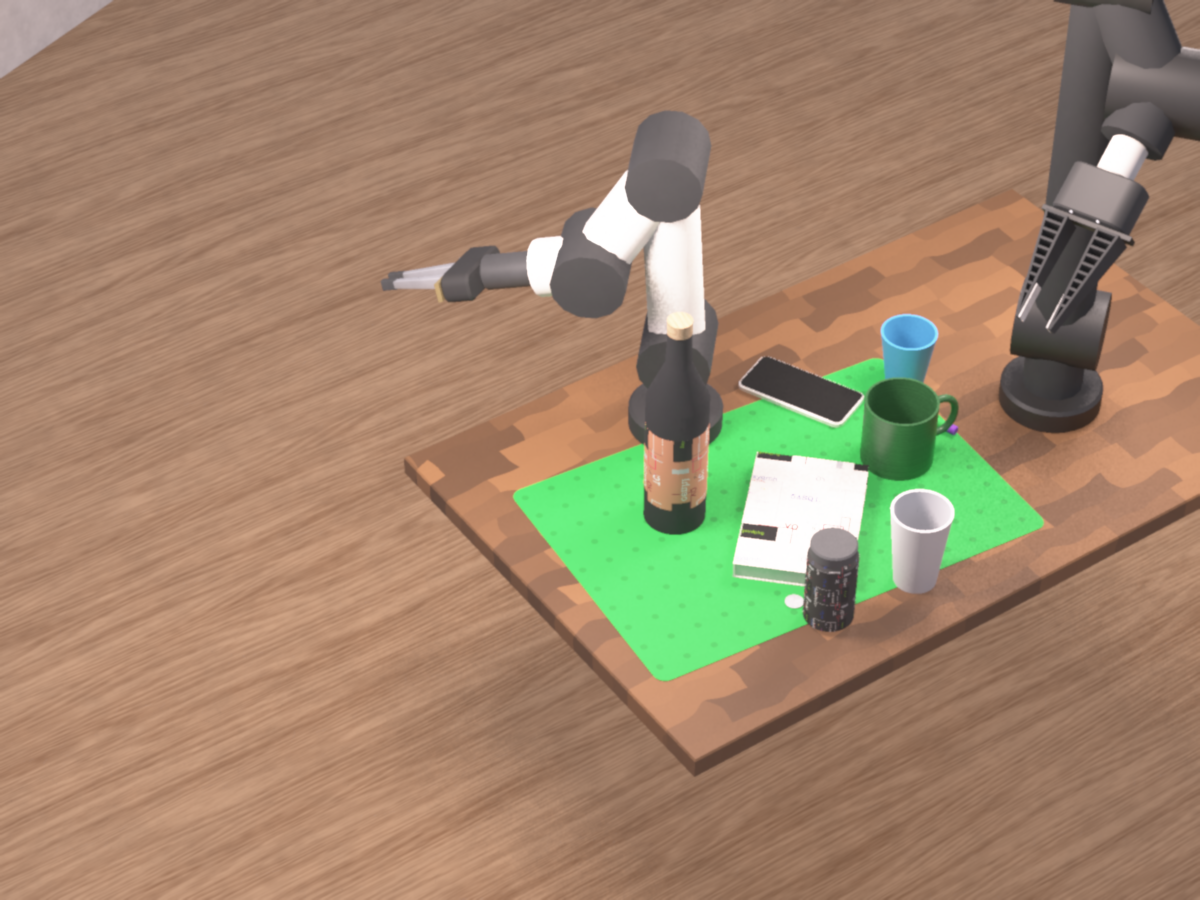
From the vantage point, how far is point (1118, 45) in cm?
293.2

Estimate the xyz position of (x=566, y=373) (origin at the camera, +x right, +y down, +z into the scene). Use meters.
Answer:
(-0.057, -0.129, 4.524)

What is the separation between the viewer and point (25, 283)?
15.428ft

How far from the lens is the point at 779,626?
3.106m

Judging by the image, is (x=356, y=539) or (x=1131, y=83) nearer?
(x=1131, y=83)

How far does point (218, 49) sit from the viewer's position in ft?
17.262

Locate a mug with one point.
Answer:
(902, 427)

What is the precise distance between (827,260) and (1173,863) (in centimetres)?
143.1

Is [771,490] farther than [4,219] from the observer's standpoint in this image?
No

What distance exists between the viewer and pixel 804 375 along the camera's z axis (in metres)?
3.432

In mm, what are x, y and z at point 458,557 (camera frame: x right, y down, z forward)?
(-221, 168, 4188)

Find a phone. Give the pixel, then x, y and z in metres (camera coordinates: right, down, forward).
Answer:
[801,391], at (0.257, -0.074, 3.409)

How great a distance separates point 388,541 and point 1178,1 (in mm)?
2185

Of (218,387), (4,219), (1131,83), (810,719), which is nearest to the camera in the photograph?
(1131,83)

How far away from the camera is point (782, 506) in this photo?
3.226 meters

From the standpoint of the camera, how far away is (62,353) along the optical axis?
4.559m

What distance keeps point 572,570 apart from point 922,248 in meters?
0.789

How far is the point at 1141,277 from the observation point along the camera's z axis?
15.507ft

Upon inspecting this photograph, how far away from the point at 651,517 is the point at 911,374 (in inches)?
16.47
